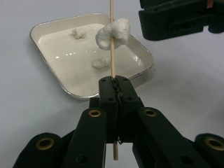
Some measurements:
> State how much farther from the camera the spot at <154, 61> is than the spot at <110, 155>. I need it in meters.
Approximately 0.107 m
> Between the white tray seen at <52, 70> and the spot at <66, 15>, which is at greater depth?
The spot at <66, 15>
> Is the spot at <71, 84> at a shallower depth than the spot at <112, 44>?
No
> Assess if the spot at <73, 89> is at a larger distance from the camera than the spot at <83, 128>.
Yes
